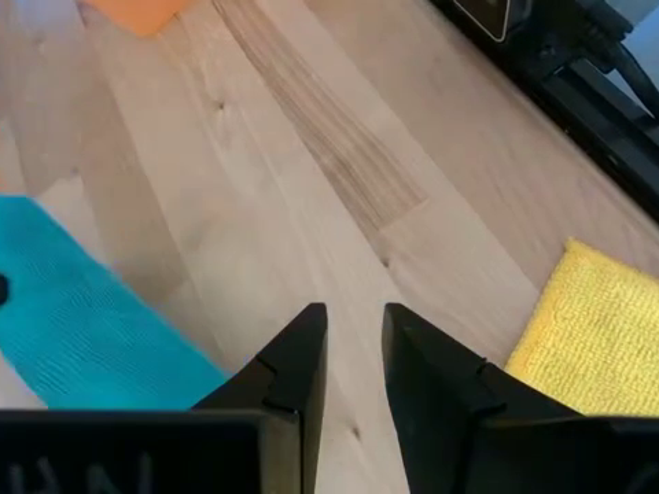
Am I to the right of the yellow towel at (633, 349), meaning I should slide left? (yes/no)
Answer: no
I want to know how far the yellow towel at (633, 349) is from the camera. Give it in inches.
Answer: 6 inches
